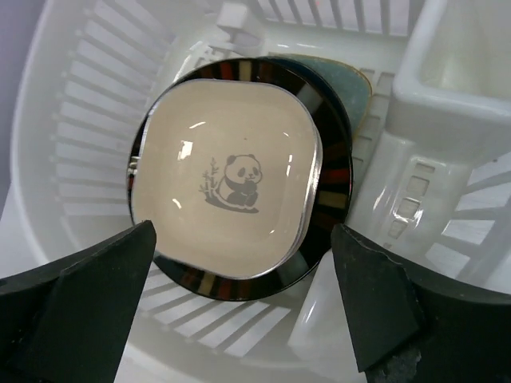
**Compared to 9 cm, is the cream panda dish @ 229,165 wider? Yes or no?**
yes

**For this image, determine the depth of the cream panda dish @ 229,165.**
about 26.6 cm

